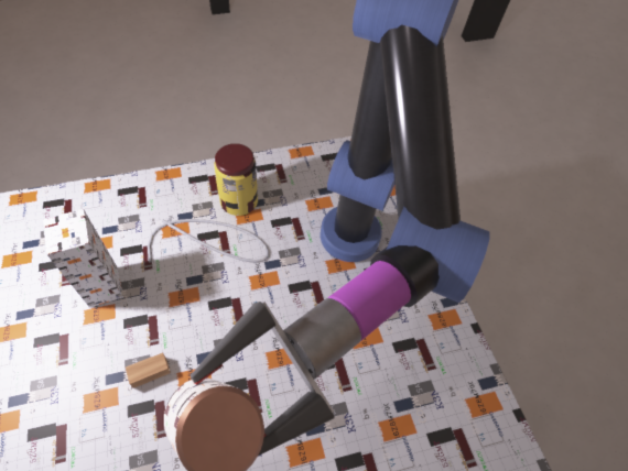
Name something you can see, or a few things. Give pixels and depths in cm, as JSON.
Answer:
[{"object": "can", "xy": [214, 429], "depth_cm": 37.7}, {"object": "box", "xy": [83, 258], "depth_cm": 70.6}, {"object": "block", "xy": [148, 370], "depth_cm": 75.3}]

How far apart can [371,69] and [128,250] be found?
1.943 feet

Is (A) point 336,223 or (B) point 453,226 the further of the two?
(A) point 336,223

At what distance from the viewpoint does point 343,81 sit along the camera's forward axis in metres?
2.481

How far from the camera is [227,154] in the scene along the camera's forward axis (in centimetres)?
86.5

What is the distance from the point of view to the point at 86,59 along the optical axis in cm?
245.2

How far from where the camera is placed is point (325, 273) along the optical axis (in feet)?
2.966

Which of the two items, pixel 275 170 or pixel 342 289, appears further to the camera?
pixel 275 170

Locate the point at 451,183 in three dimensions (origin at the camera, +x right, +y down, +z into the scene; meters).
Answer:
(0.156, -0.060, 0.534)

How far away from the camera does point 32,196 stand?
3.124 feet

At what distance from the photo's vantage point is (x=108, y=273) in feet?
2.518

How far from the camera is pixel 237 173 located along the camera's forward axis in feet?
2.781

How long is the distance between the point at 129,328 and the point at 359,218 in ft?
1.500

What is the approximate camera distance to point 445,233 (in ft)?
1.732

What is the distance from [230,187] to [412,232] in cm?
45.0

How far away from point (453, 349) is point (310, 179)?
45.4 cm

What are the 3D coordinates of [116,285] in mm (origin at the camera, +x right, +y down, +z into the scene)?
(-352, 89, 807)

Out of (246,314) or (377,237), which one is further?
(377,237)
